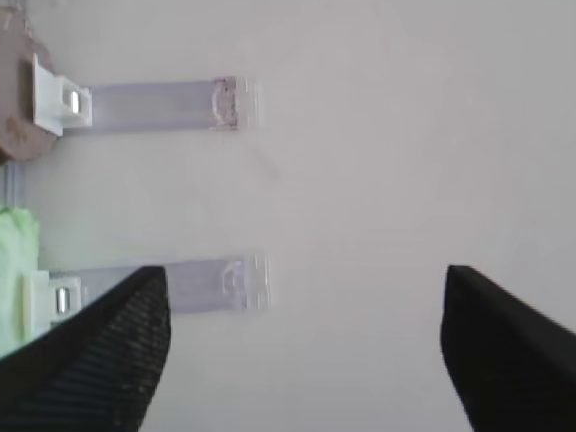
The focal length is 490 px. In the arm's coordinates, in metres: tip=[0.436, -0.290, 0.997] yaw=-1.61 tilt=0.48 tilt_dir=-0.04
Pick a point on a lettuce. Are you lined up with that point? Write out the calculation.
Lettuce: at (3, 263)
Spot straight below the gripper: (304, 266)
Gap right in the picture ≈ -0.159 m
Gap up in the picture ≈ 0.005 m
Picture right, in the arm's axes = (cos(yaw), sin(yaw)) = (cos(-1.61), sin(-1.61)) = (-0.039, -0.999)
Picture up, in the arm's axes = (-sin(yaw), cos(yaw)) = (0.999, -0.039)
Move = gap right · picture right + gap up · picture up = -0.159 · (-0.039, -0.999) + 0.005 · (0.999, -0.039) = (0.011, 0.159) m
Target = tip + move = (0.436, -0.290) + (0.011, 0.159) = (0.447, -0.131) m
Length of the move = √(0.011² + 0.159²) = 0.159 m
Lined up (within 0.02 m)? 0.159 ≥ 0.02, so no
